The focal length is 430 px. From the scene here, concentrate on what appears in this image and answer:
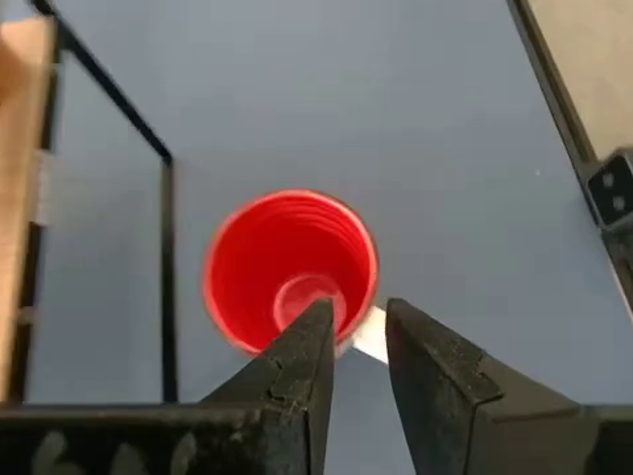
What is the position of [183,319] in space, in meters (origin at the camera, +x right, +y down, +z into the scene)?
(-0.096, 0.060, 0.311)

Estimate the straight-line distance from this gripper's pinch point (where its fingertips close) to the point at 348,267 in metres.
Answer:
0.146

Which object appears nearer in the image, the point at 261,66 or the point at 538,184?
the point at 538,184

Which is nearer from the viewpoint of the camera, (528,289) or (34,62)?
(34,62)

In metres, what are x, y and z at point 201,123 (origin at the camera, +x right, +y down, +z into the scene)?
(-0.101, -0.100, 0.375)

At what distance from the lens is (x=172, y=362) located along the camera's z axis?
0.981 feet

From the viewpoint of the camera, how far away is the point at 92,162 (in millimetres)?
369

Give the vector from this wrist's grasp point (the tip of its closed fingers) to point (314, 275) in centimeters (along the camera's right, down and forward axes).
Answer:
(-1.3, 0.5, 17.8)

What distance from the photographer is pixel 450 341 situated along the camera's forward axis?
7.9 cm

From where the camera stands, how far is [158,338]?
1.007ft

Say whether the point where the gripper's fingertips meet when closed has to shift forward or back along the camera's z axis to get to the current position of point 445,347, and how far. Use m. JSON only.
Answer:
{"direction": "back", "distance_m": 0.033}

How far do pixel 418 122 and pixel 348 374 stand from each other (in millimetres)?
210

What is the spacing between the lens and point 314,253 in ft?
0.875

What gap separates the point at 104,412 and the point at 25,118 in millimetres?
217

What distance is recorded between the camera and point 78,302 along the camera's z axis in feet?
1.058

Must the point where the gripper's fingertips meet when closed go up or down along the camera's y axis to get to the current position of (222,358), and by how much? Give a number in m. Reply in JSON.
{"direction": "down", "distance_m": 0.064}

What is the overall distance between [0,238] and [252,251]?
0.381 feet

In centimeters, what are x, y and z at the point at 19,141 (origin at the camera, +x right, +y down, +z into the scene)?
(-13.7, -4.4, 19.7)

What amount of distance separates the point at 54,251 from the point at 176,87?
17.6cm

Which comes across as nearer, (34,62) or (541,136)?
(34,62)

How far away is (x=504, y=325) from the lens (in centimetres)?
29.0

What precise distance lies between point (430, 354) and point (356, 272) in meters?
0.171

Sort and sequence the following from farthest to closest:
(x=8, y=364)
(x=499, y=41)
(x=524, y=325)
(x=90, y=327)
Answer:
1. (x=499, y=41)
2. (x=90, y=327)
3. (x=524, y=325)
4. (x=8, y=364)

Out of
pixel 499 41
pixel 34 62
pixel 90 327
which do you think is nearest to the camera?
pixel 34 62

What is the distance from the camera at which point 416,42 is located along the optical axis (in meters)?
0.388

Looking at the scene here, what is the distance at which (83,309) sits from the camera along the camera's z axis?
320 millimetres

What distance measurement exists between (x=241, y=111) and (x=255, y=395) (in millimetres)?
346
